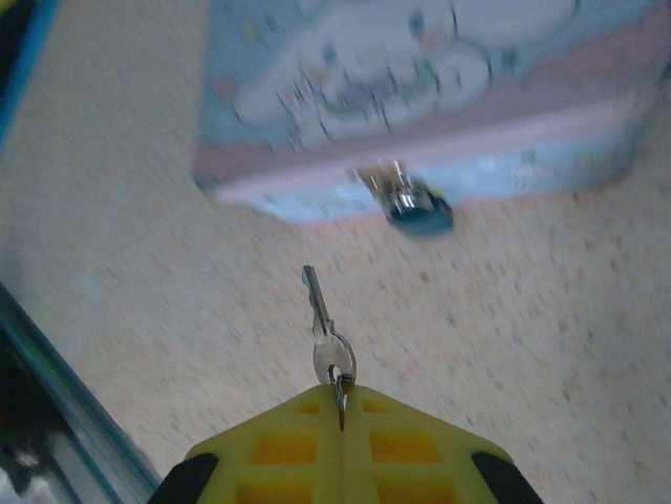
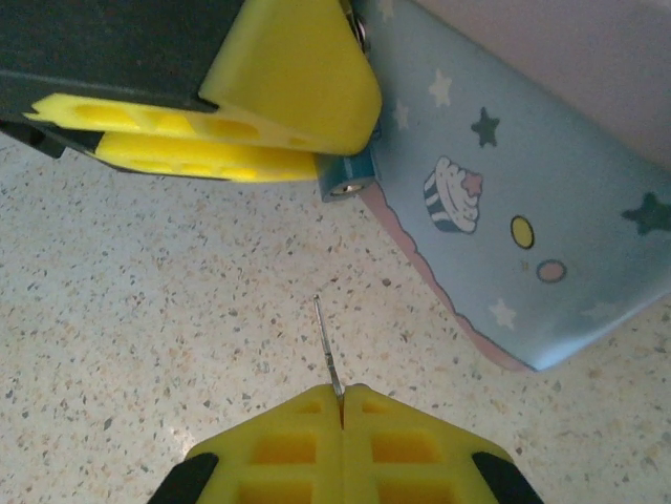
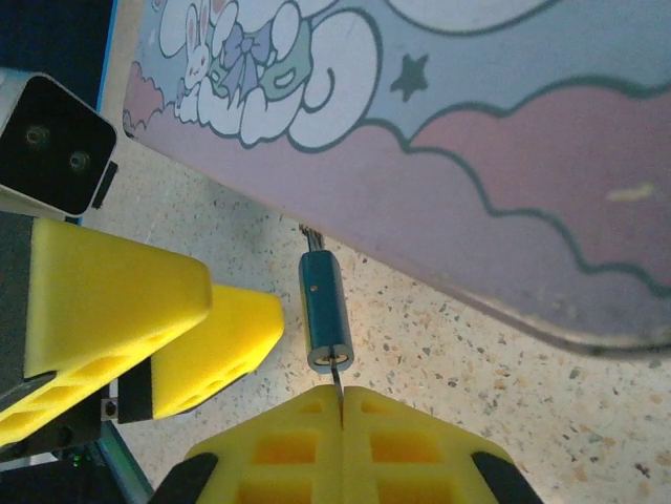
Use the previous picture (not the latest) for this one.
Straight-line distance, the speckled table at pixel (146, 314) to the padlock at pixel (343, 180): 14.9 centimeters.
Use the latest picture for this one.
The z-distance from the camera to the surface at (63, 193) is 15.9 centimeters.
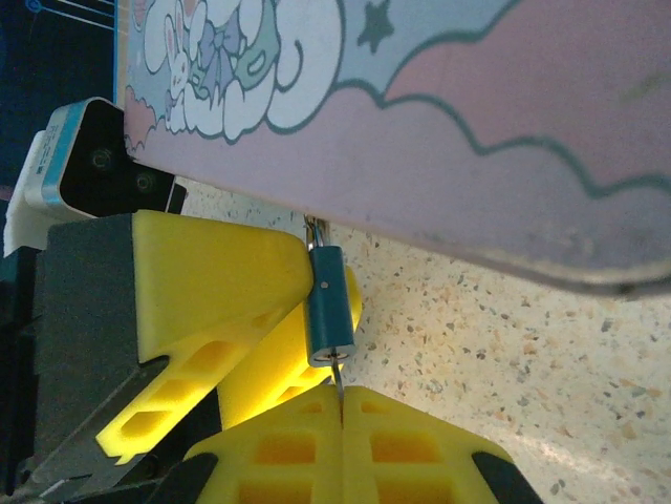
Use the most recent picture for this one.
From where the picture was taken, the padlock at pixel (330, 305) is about 9.6 centimeters away.
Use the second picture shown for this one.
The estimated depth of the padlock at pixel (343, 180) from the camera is 9.2 centimeters.
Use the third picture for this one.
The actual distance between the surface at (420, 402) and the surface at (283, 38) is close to 10.8 centimeters.
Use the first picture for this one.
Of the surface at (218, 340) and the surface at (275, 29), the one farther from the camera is the surface at (218, 340).
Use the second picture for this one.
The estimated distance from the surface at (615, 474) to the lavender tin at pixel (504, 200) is 11.1 centimeters.
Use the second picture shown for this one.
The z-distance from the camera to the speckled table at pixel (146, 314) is 19.8 centimeters.
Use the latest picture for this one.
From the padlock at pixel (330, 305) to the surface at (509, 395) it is 5.6 centimeters.
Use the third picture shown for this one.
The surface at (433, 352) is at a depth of 12.8 centimeters.
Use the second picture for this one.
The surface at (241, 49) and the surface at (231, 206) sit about 15.5 centimeters from each other.
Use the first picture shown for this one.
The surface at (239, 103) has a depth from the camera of 17.8 centimeters.
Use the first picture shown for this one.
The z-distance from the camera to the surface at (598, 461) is 15.3 centimeters.
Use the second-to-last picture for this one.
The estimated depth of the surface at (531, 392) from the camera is 10.6 centimeters.
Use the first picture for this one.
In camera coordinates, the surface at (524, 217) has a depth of 18.2 centimeters.
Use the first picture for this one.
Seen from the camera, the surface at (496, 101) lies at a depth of 12.1 centimeters.
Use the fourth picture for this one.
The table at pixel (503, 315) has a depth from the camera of 11.2 centimeters.
